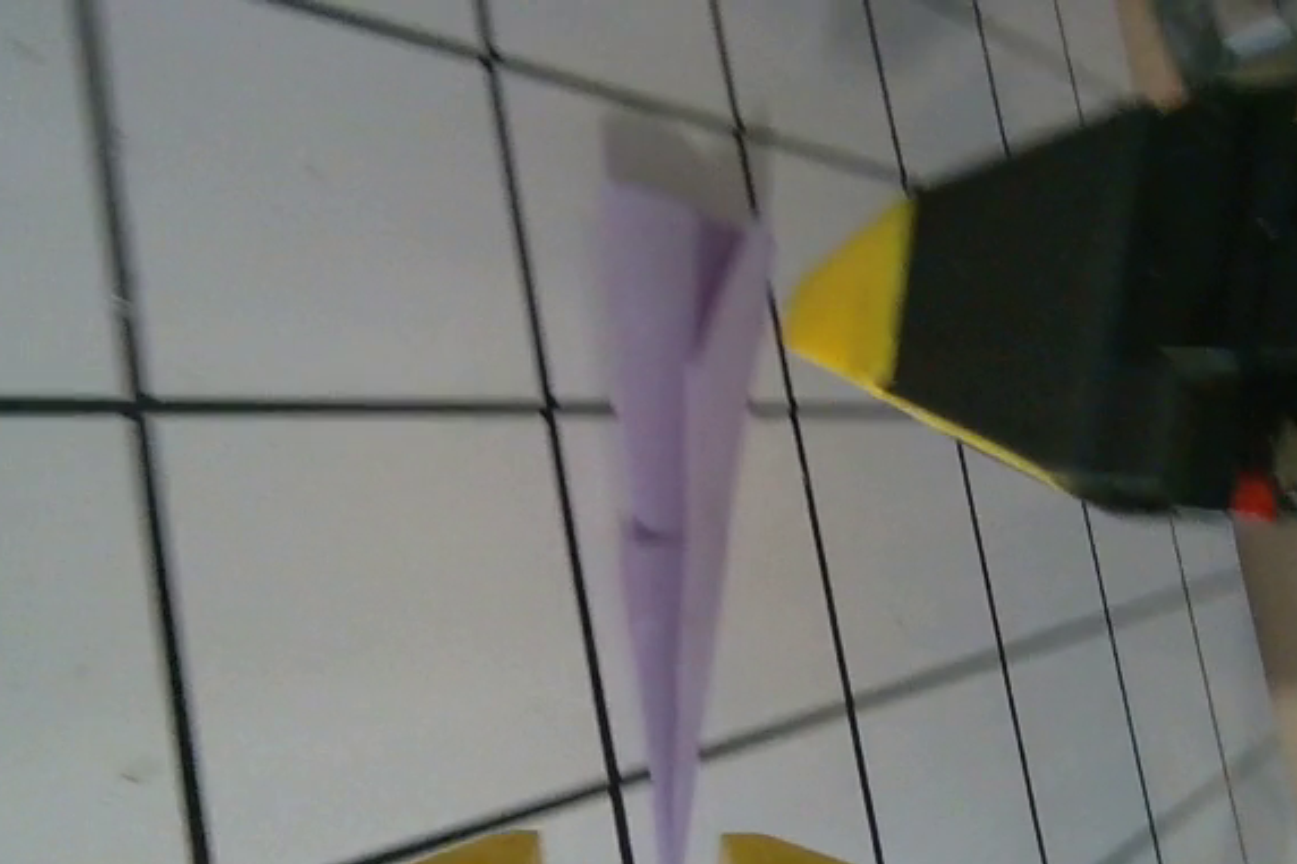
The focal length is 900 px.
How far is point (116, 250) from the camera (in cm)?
17.9
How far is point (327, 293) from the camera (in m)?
0.206
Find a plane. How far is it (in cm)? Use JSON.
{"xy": [676, 522], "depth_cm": 26.1}
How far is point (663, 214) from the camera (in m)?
0.279
